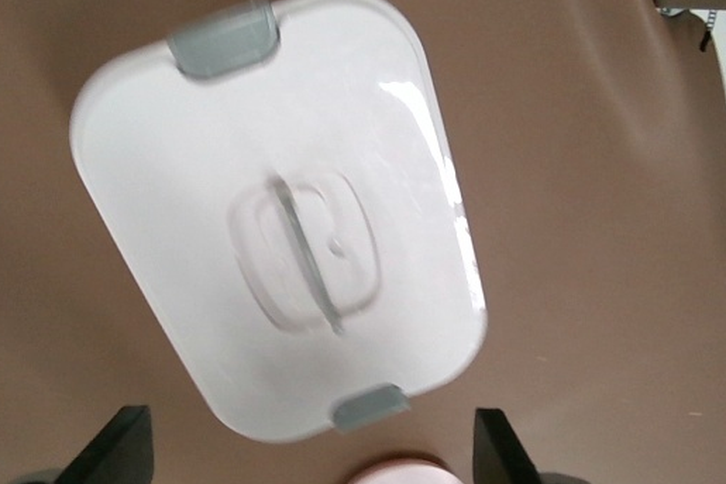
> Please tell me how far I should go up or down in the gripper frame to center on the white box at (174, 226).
4.8 cm up
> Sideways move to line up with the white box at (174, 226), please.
10.6 cm left
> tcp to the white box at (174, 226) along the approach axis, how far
About 20.6 cm
